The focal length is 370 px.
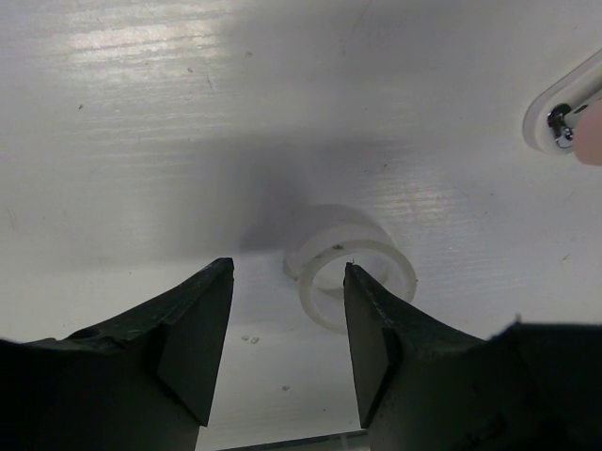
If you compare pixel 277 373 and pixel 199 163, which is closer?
pixel 199 163

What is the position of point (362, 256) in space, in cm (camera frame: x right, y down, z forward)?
(2.8, 1.3, 17.1)

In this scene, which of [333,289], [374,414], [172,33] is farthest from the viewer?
[333,289]

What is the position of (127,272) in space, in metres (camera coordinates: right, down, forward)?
(-0.077, 0.020, 0.163)

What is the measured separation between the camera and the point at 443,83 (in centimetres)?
14.3

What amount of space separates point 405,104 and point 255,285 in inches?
4.00

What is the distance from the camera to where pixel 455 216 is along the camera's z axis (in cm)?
16.8

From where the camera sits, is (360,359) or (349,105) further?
(349,105)

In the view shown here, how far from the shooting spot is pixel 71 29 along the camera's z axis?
123 mm

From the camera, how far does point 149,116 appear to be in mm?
137

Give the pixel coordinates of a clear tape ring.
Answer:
(403, 273)

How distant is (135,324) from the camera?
0.082 meters

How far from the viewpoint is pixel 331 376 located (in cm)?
20.2

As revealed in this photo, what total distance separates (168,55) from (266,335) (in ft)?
0.431

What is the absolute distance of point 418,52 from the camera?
0.137 meters

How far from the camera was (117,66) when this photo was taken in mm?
129

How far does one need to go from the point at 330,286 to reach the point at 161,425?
0.109m

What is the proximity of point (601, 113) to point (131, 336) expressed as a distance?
155 mm
